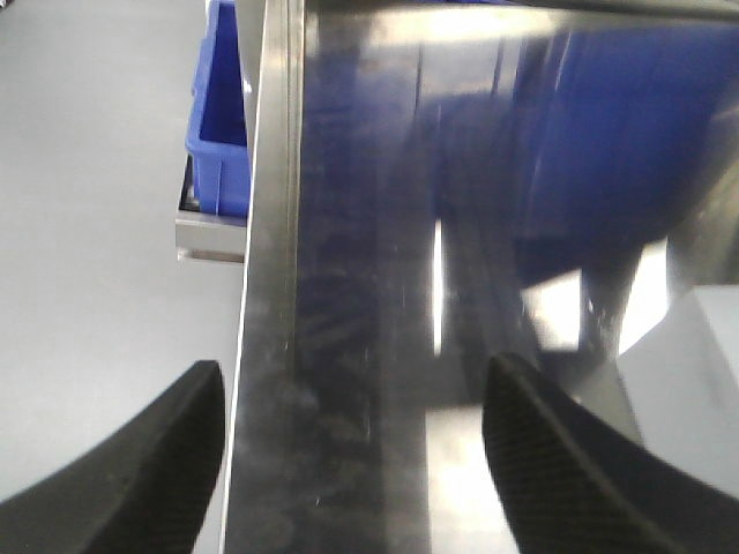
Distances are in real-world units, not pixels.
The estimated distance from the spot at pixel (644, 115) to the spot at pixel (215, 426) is 46.9 centimeters.
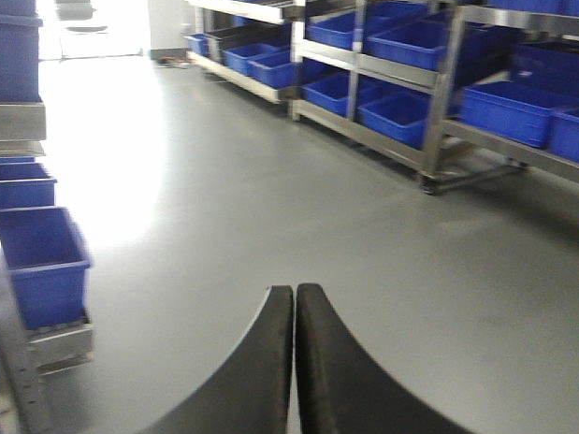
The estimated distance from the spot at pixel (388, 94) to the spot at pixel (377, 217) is 110.8 centimeters.
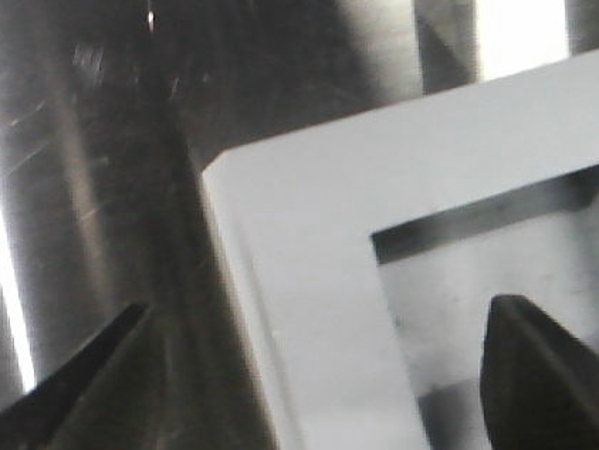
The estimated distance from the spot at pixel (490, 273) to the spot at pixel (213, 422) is 9.3 centimeters.
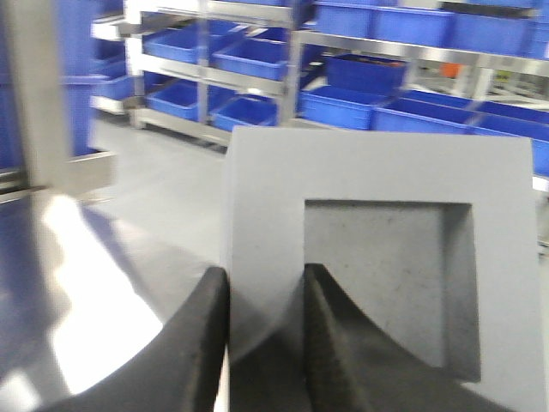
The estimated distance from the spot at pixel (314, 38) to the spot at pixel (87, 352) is 223.1 centimeters.
